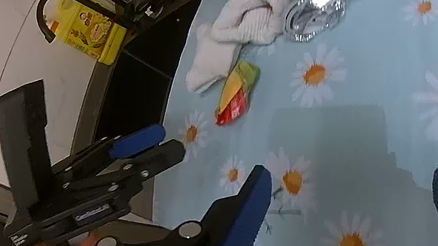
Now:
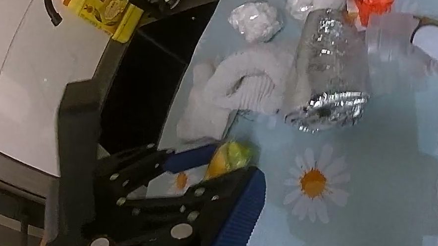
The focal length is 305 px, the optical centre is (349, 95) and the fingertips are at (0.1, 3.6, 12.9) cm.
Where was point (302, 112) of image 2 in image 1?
[298, 6]
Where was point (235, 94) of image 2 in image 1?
[239, 26]
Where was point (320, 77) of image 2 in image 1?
out of view
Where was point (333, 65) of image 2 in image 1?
out of view
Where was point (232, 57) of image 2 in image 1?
out of view
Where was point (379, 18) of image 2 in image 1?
out of view
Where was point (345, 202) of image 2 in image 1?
[344, 77]
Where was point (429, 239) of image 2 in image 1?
[419, 76]
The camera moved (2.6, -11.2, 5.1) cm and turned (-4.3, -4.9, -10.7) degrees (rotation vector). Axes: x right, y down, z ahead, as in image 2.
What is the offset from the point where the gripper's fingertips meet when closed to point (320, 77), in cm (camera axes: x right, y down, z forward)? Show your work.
Match in image 1: out of view, so can't triangulate
Estimated depth: about 19.3 cm
Right of the camera = (x - centre x) * depth / focal length = (320 - 349) * 19.3 / 305 = -1.8 cm
Down from the camera = (y - centre y) * depth / focal length = (77 - 95) * 19.3 / 305 = -1.1 cm
Offset = (right, down, depth) - fingertips = (-1.8, -1.1, 19.3) - (0.1, 3.6, 12.9) = (-1.9, -4.7, 6.4) cm
If I closed now, would that point be between the fingertips? no
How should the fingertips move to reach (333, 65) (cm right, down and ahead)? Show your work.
Match in image 1: out of view, so can't triangulate
Estimated depth: about 19.7 cm
Right of the camera = (x - centre x) * depth / focal length = (333 - 349) * 19.7 / 305 = -1.0 cm
Down from the camera = (y - centre y) * depth / focal length = (65 - 95) * 19.7 / 305 = -1.9 cm
Offset = (right, down, depth) - fingertips = (-1.0, -1.9, 19.7) - (0.1, 3.6, 12.9) = (-1.1, -5.5, 6.8) cm
If I closed now, would that point be between the fingertips? no
